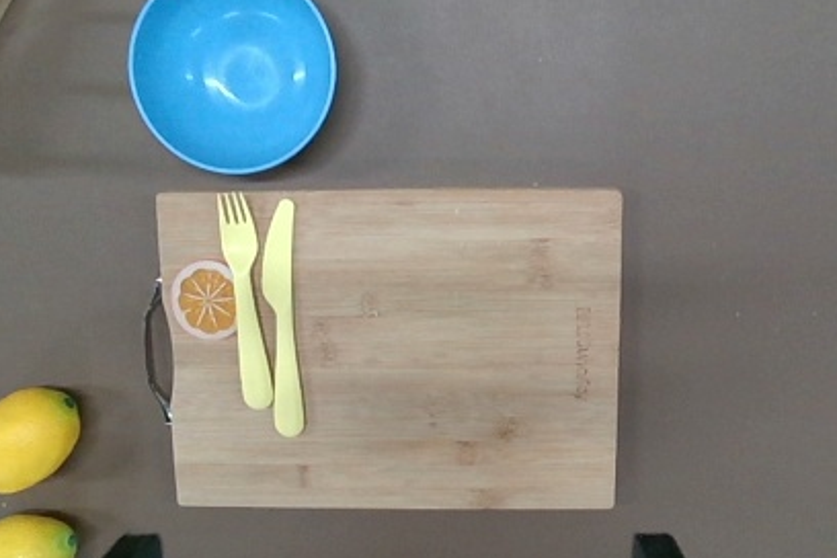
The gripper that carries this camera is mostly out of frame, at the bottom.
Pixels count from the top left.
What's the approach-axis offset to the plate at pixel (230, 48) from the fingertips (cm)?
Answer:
39.1 centimeters or so.
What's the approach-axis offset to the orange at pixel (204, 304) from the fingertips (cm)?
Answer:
40.1 centimeters or so.
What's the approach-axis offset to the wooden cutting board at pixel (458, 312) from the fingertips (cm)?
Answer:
39.9 centimeters or so.
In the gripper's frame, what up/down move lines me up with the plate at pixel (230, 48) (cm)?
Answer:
Move the gripper 16.6 centimeters up.
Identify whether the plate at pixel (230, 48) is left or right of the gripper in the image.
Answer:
The answer is left.
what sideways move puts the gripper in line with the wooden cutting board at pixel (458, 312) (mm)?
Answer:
About 16 millimeters to the right, I think.
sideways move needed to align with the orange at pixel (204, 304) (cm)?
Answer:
It comes to 16.5 centimeters to the left.
